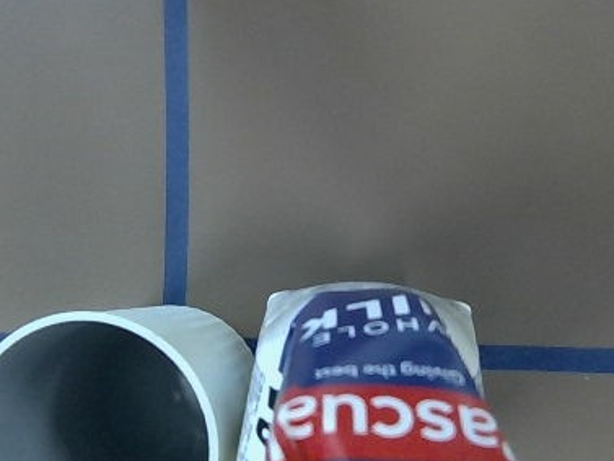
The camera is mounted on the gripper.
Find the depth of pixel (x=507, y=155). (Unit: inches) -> Approximately 12.1 inches.
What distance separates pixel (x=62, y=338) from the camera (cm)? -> Approximately 26.2 centimetres.
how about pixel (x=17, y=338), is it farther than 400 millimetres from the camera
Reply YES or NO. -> NO.
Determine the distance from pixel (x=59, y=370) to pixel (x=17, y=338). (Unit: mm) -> Approximately 57 millimetres.
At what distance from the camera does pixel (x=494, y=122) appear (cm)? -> Approximately 30.8 centimetres.
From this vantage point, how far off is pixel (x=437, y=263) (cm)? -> Approximately 30.8 centimetres.
